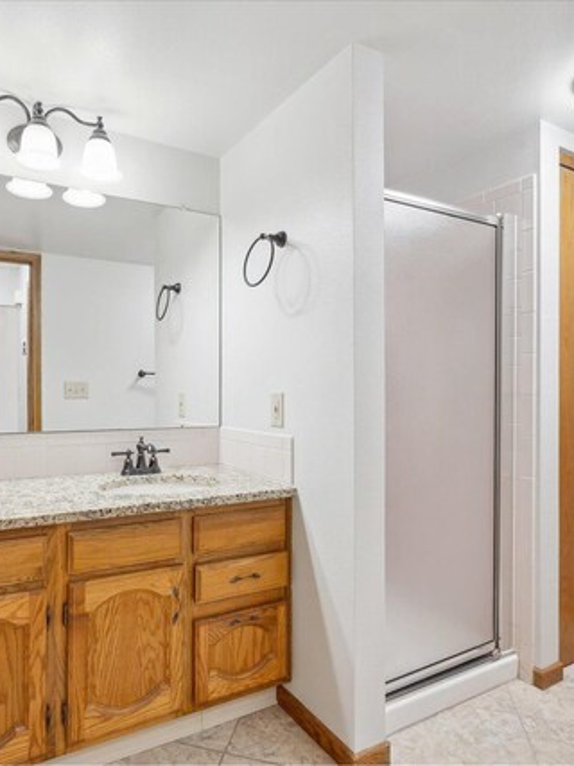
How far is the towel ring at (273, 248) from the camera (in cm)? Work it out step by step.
Edges: (280, 230), (248, 287)
Real size ≈ 26.0 cm
Apparent size = √((280 - 248)² + (287 - 230)²) = 65 px
Focal length ≈ 490 px
Depth = focal length · real size / apparent size = 490 · 26.0 / 65 = 196.0 cm
